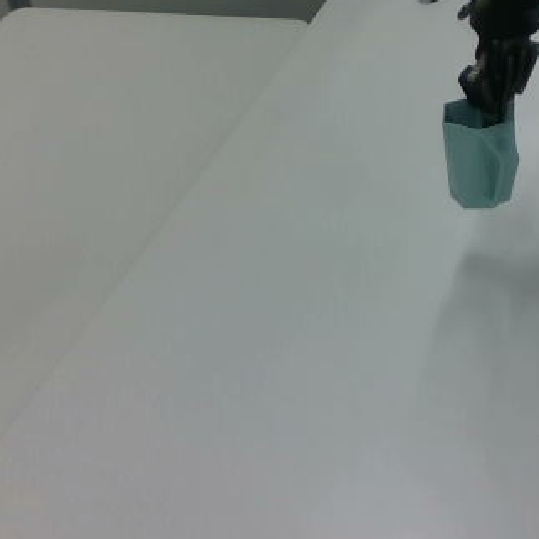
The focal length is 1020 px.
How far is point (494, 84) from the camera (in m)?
1.09
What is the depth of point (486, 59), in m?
1.05
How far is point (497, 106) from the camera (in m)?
1.10
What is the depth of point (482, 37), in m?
1.05
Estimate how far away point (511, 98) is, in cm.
111.4
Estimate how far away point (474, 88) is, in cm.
107.2
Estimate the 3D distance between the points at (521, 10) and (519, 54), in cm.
6.8
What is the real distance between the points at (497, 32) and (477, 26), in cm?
2.4
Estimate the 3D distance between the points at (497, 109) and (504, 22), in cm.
11.2
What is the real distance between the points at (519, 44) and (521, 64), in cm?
2.4
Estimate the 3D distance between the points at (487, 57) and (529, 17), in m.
0.06
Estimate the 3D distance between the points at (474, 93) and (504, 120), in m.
0.07
